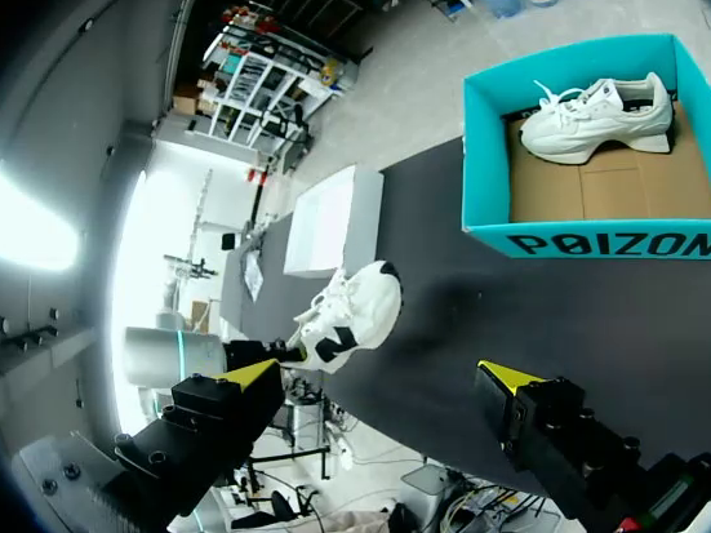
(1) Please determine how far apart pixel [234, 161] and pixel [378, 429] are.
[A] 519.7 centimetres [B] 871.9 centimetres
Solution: A
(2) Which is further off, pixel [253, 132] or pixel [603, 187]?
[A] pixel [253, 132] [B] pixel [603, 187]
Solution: A
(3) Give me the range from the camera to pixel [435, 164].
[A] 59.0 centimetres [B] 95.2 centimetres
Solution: A
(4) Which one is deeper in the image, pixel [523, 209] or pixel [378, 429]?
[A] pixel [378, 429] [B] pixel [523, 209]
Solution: A
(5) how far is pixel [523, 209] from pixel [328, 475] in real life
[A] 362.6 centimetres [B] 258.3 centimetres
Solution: B
